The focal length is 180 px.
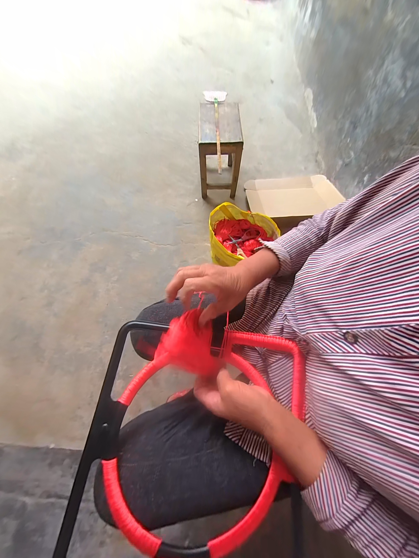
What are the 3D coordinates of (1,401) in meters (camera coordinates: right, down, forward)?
(-0.777, 0.456, 0.690)

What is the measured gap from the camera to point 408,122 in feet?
1.815

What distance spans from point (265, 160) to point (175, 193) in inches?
21.88

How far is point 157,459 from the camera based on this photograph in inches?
10.86

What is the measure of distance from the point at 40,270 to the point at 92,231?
0.970ft

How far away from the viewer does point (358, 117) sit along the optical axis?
2.473 ft

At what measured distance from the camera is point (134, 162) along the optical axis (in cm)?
106.8

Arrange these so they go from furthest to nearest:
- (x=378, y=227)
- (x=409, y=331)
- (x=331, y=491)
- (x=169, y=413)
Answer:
(x=169, y=413) → (x=378, y=227) → (x=331, y=491) → (x=409, y=331)

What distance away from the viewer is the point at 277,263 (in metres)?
0.342

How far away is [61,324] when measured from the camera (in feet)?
2.612

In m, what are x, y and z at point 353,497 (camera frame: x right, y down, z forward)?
(0.167, 0.253, 0.214)

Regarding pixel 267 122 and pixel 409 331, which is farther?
pixel 267 122

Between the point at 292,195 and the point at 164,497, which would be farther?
the point at 292,195

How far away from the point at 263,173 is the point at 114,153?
2.879 ft

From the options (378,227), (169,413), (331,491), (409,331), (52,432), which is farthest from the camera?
(52,432)

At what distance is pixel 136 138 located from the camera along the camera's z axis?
1.109m

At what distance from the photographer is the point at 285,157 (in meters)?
1.074

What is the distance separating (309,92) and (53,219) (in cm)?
165.7

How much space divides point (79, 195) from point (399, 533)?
1.442 metres

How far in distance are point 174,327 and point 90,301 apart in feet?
2.334

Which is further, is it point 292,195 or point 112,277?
point 292,195

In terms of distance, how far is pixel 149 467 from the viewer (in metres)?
0.270

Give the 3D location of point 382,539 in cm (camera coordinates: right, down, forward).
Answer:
(18.3, 27.6, 19.5)
